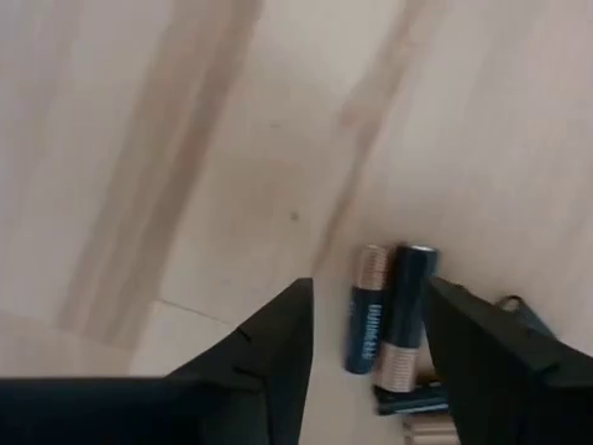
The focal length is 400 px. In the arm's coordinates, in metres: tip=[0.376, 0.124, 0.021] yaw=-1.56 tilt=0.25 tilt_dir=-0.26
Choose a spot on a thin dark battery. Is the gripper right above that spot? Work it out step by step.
Thin dark battery: pixel (367, 302)
Where the gripper would land: (359, 273)
Error right in the picture ≈ 0.002 m
Error up in the picture ≈ -0.009 m
Picture right, in the arm's axes = (cos(yaw), sin(yaw)) = (cos(-1.56), sin(-1.56)) = (0.011, -1.000)
Picture up, in the arm's axes = (-sin(yaw), cos(yaw)) = (1.000, 0.011)
Move = error right × picture right + error up × picture up = 0.002 × (0.011, -1.000) + (-0.009) × (1.000, 0.011) = (-0.009, -0.002) m
Goal = tip + move = (0.376, 0.124) + (-0.009, -0.002) = (0.367, 0.122) m
Distance to move = √((-0.009)² + (-0.002)²) = 0.009 m
Lined up (within 0.02 m)? 0.009 < 0.02, so yes
